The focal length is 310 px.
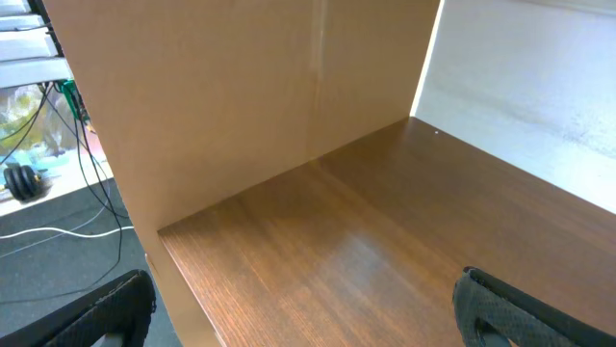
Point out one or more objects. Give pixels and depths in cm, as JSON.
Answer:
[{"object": "big tan board", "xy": [241, 87], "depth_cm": 53.3}]

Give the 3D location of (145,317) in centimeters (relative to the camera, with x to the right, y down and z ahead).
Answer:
(-4.8, 4.2, 9.2)

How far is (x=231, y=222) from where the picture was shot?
0.60 meters

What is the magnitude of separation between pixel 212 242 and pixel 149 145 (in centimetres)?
19.7

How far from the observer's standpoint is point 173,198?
559mm

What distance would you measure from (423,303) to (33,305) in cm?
155.3

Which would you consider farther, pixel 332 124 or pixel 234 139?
pixel 332 124

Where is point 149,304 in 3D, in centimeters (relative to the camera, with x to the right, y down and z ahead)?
(-4.8, 3.9, 9.4)

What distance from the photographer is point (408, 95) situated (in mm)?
930

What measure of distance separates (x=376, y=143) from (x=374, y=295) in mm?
457

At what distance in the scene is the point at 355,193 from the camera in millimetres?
688

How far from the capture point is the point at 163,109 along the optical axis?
0.46 metres

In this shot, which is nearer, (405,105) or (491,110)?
(491,110)

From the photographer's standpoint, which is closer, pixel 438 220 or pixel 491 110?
pixel 438 220

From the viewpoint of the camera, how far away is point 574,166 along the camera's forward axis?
71.6 centimetres

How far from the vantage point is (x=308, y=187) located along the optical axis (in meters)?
0.69

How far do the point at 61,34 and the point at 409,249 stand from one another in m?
0.59

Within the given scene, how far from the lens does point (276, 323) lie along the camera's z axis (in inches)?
17.82
